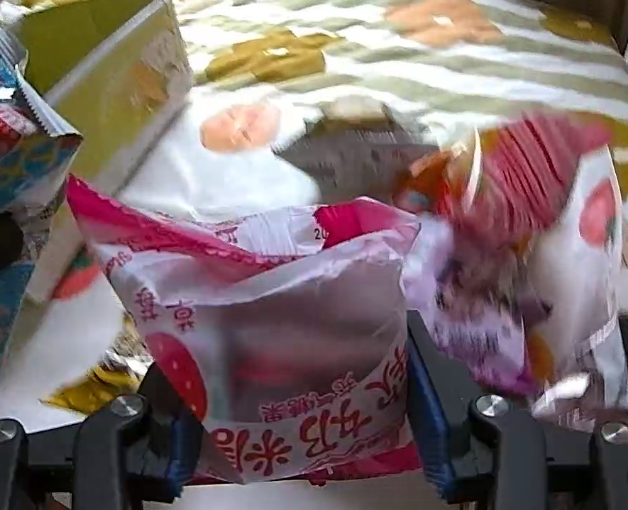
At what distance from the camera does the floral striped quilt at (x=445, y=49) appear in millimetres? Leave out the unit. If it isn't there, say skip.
808
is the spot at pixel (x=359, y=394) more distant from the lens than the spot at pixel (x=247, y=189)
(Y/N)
N.
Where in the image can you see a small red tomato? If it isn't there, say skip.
skip
